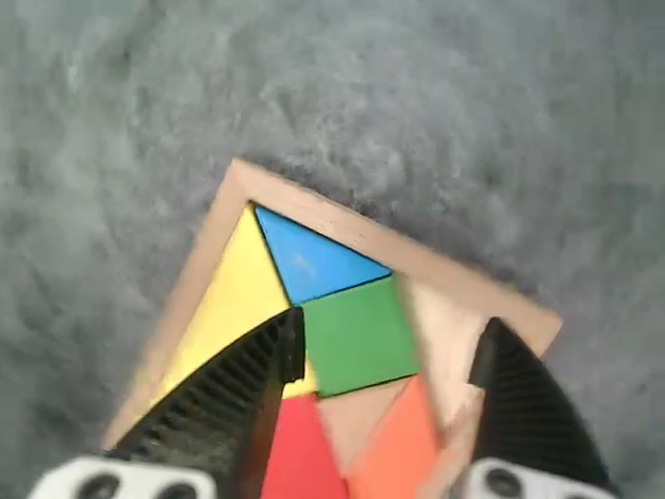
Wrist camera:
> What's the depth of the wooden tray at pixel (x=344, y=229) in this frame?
15.6 cm.
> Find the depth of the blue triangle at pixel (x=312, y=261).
15.7 cm.
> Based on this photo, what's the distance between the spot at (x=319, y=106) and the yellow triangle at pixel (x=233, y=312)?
7.6 cm.
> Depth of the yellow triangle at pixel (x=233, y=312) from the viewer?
16.5 cm.
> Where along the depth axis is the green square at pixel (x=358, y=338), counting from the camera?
16.2 cm.
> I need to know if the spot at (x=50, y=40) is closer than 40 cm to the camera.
Yes.
